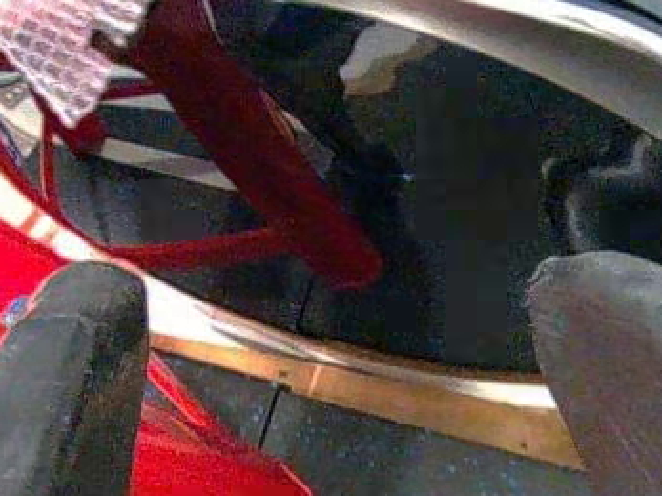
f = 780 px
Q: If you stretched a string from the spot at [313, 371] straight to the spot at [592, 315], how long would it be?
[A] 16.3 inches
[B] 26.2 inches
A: B
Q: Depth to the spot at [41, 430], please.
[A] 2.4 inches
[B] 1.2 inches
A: A
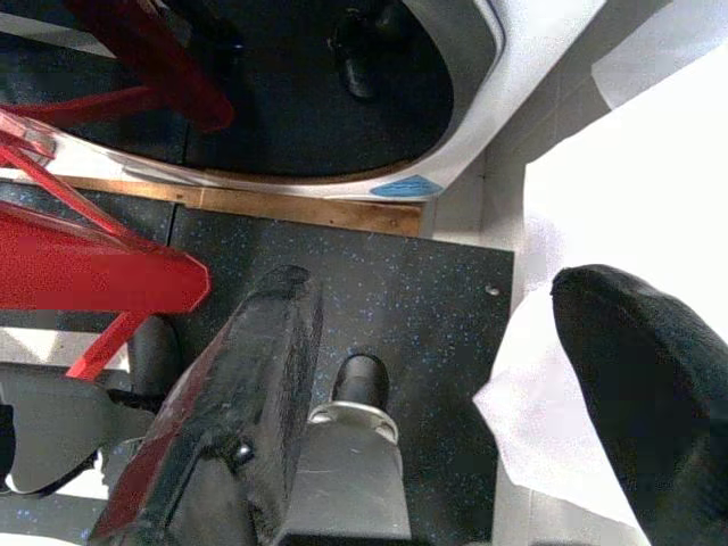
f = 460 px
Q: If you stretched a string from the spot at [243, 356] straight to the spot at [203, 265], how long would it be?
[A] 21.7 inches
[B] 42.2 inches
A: A
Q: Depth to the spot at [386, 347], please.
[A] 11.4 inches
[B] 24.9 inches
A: B
